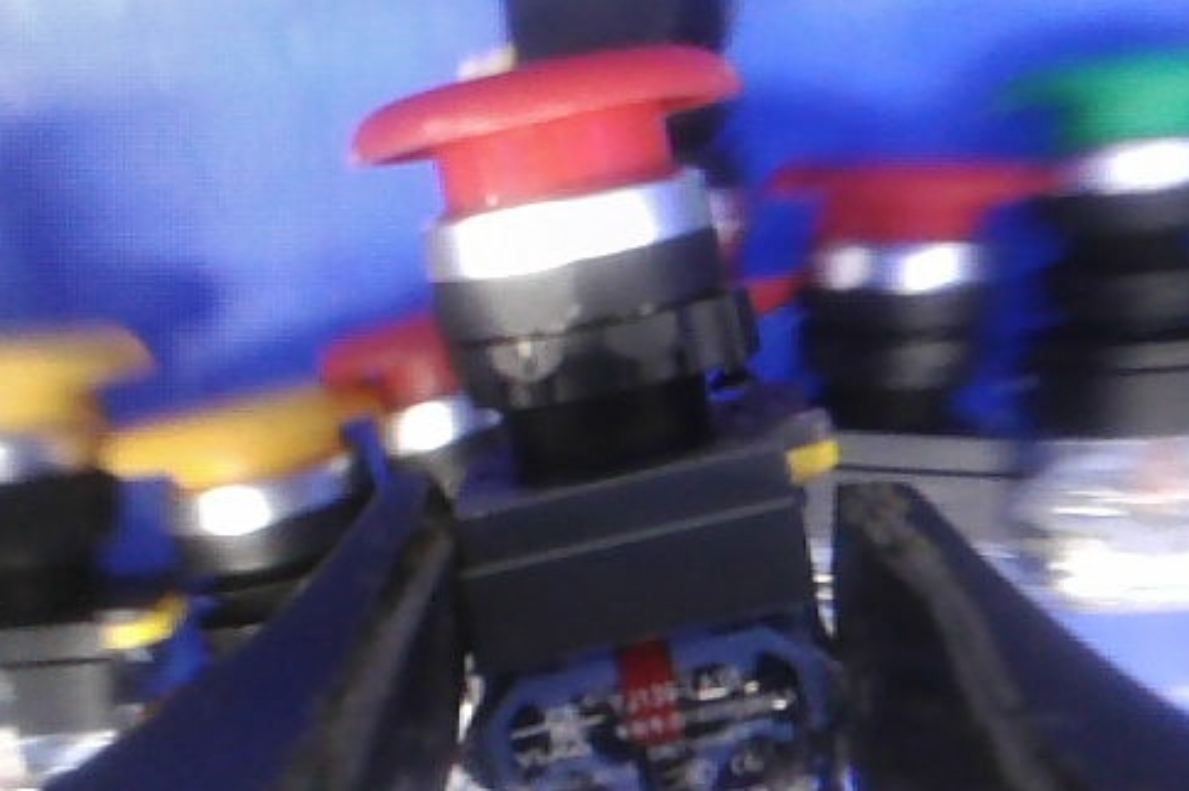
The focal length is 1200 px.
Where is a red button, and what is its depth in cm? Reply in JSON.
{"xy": [556, 126], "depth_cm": 10.7}
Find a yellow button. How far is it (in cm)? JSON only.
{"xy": [271, 433], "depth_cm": 16.5}
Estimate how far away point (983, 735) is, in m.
0.078
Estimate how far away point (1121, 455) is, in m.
0.173
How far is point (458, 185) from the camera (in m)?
0.112
